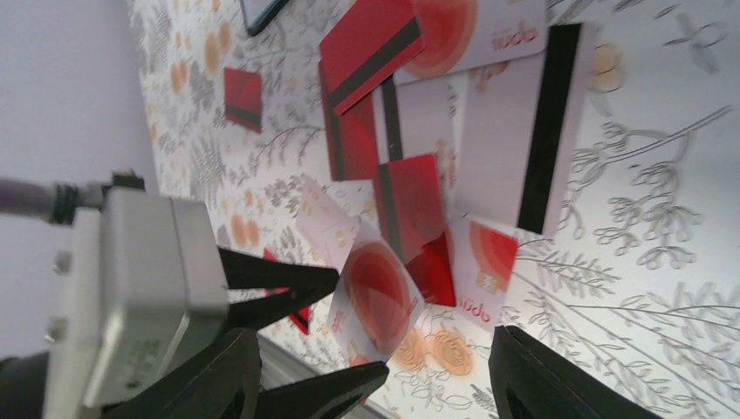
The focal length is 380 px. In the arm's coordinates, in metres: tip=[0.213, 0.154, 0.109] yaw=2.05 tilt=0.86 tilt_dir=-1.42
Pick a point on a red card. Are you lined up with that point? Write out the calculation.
Red card: at (243, 82)
Going straight down, the gripper lands at: (558, 258)
Gap right in the image: about -0.302 m
Gap up in the image: about 0.106 m
Image right, in the arm's axes = (cos(yaw), sin(yaw)) = (cos(2.05), sin(2.05)) = (-0.461, 0.887)
Image up, in the arm's axes = (-sin(yaw), cos(yaw)) = (-0.887, -0.461)
Move = gap right * image right + gap up * image up = -0.302 * (-0.461, 0.887) + 0.106 * (-0.887, -0.461) = (0.045, -0.317) m
Goal = tip + move = (0.213, 0.154) + (0.045, -0.317) = (0.258, -0.163) m
Distance to move = sqrt(0.045^2 + (-0.317)^2) = 0.320 m
Lined up (within 0.02 m)? 0.320 >= 0.02, so no
